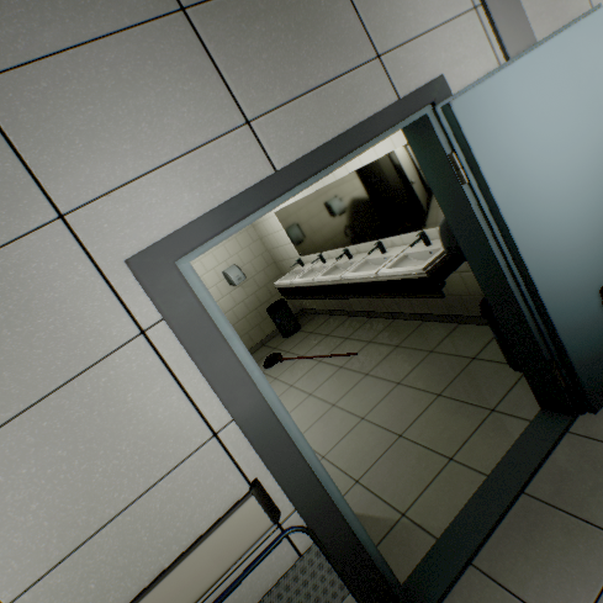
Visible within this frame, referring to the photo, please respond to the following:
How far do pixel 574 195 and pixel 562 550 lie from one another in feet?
6.10

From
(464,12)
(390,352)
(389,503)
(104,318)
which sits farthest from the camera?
(390,352)

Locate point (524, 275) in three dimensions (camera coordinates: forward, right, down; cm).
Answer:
(228, 124, -15)

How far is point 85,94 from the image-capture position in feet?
4.34

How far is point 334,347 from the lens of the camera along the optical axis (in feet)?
17.6

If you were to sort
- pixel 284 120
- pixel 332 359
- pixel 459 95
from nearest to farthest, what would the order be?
pixel 284 120 < pixel 459 95 < pixel 332 359

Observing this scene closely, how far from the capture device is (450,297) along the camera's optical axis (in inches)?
163

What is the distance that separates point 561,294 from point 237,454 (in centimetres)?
201

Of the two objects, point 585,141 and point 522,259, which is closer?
point 522,259

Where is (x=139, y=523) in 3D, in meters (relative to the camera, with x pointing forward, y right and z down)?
(1.43, -0.59, 0.79)

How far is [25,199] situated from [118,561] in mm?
1292

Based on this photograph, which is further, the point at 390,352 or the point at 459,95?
the point at 390,352

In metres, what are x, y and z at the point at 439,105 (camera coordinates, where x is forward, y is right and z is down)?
(2.04, 0.71, -1.02)

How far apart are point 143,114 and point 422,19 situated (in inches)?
62.0

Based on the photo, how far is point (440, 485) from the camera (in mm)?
2667

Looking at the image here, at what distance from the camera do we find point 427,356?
402cm

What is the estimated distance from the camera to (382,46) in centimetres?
192

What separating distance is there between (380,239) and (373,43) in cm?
265

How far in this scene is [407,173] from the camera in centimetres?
357

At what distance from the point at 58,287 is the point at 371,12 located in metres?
1.90

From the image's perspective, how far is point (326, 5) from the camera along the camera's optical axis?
177cm

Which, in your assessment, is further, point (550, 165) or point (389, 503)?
point (389, 503)

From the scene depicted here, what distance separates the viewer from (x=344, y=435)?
361cm
